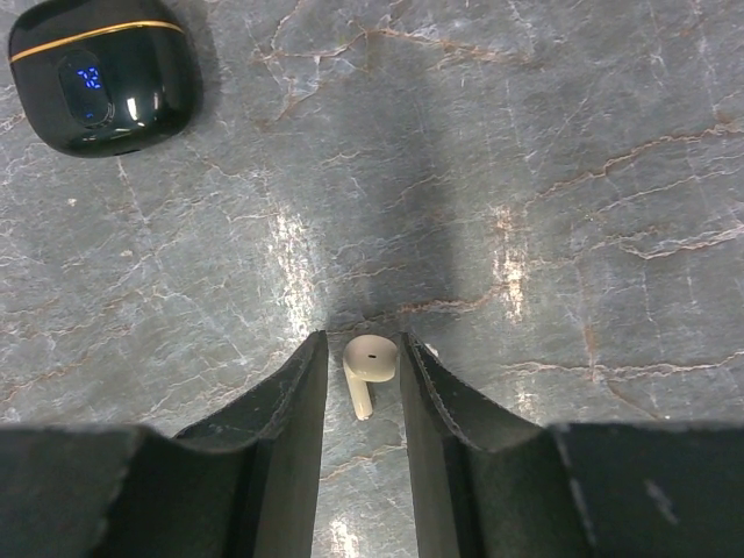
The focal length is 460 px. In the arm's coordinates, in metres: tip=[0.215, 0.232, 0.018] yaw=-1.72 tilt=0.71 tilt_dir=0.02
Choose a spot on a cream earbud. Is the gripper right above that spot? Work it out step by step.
Cream earbud: pixel (370, 355)
Where the gripper would land: (364, 341)
Gap right in the picture ~ 0.003 m
Gap up in the picture ~ -0.004 m
Picture right, in the arm's axes = (cos(yaw), sin(yaw)) = (cos(-1.72), sin(-1.72)) = (-0.149, -0.989)
Picture up, in the arm's axes = (-sin(yaw), cos(yaw)) = (0.989, -0.149)
Move = gap right * picture right + gap up * picture up = 0.003 * (-0.149, -0.989) + (-0.004) * (0.989, -0.149) = (-0.004, -0.002) m
Goal = tip + move = (0.215, 0.232) + (-0.004, -0.002) = (0.211, 0.230) m
Length of the move = sqrt((-0.004)**2 + (-0.002)**2) = 0.004 m
Lined up (within 0.02 m)? 0.004 < 0.02, so yes
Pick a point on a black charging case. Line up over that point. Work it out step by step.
Black charging case: pixel (105, 70)
Where the gripper would land: (364, 341)
Gap right in the picture ~ -0.070 m
Gap up in the picture ~ 0.083 m
Picture right, in the arm's axes = (cos(yaw), sin(yaw)) = (cos(-1.72), sin(-1.72)) = (-0.149, -0.989)
Picture up, in the arm's axes = (-sin(yaw), cos(yaw)) = (0.989, -0.149)
Move = gap right * picture right + gap up * picture up = -0.070 * (-0.149, -0.989) + 0.083 * (0.989, -0.149) = (0.093, 0.057) m
Goal = tip + move = (0.215, 0.232) + (0.093, 0.057) = (0.308, 0.289) m
Length of the move = sqrt(0.093**2 + 0.057**2) = 0.109 m
Lined up before the move (within 0.02 m)? 0.109 >= 0.02, so no
